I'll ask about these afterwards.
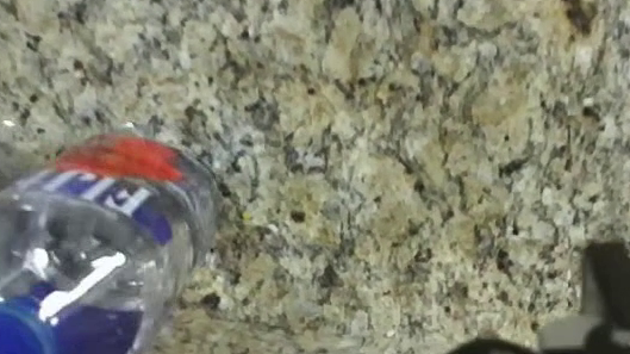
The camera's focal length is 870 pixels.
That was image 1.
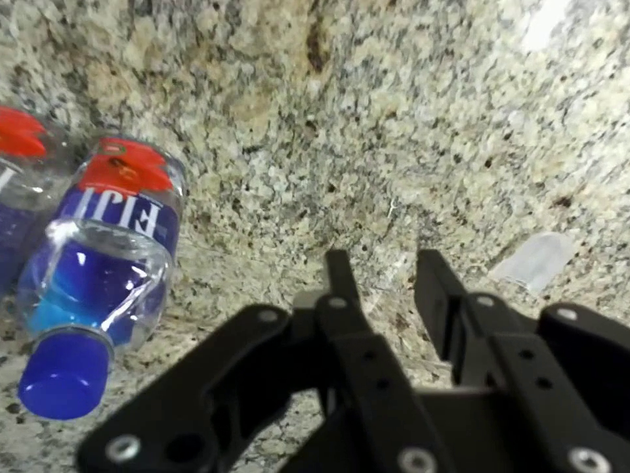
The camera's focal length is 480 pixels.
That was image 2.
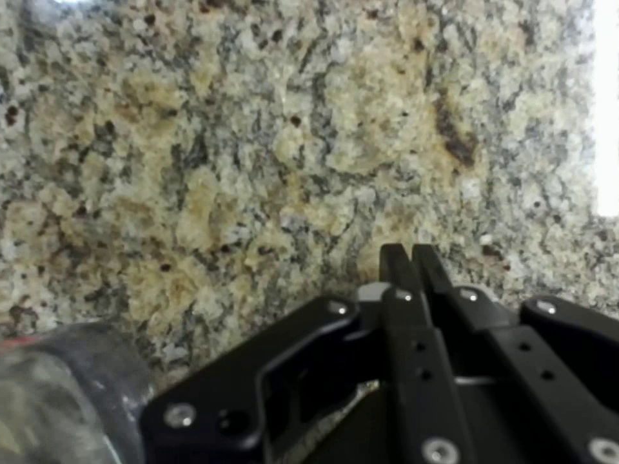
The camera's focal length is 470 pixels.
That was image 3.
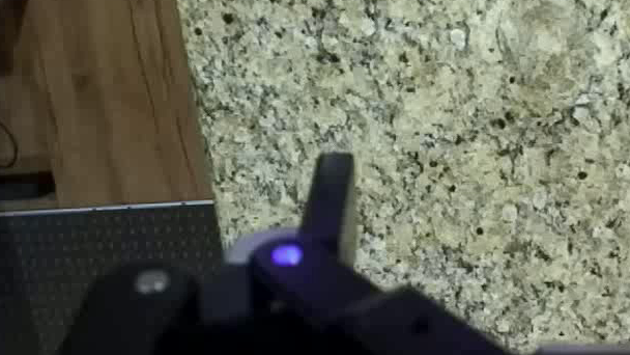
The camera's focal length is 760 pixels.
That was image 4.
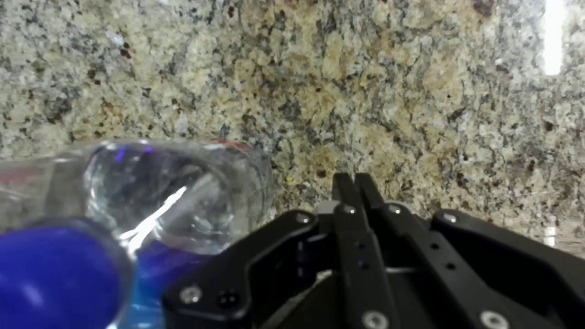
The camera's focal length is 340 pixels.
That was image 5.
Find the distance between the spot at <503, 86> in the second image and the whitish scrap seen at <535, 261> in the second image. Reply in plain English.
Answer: Roughly 6.7 inches in a straight line.
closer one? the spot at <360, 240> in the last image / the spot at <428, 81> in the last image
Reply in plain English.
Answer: The spot at <360, 240> in the last image is nearer the lens.
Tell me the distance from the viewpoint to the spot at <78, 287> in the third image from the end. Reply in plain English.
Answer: 6.9 inches or so.
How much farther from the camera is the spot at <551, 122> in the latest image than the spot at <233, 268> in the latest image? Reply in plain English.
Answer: The spot at <551, 122> in the latest image is farther by 5.5 inches.
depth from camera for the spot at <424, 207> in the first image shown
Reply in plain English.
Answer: Close to 16.0 inches.
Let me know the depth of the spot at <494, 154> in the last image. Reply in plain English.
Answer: Around 9.3 inches.
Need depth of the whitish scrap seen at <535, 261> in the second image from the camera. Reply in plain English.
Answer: Approximately 16.8 inches.
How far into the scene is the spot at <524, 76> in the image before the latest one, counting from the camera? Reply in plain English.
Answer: Depth: 17.5 inches.
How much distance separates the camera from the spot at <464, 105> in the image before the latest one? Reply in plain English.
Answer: Approximately 18.1 inches.
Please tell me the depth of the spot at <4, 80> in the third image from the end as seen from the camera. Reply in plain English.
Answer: The depth is 6.9 inches.
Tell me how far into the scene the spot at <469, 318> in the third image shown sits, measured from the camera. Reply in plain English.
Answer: It's about 4.8 inches away.
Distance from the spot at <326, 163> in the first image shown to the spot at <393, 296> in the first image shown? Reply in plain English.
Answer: Straight line: 2.8 inches.
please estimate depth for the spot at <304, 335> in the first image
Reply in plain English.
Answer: Maybe 16.8 inches.
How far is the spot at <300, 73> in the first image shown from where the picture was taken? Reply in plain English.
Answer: It's roughly 15.6 inches from the lens.
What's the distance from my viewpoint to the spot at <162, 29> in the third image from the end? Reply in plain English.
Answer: It's 7.2 inches away.
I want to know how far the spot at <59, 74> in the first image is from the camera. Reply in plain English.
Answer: Looks like 16.0 inches.
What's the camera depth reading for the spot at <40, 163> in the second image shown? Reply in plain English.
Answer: 10.1 inches or so.
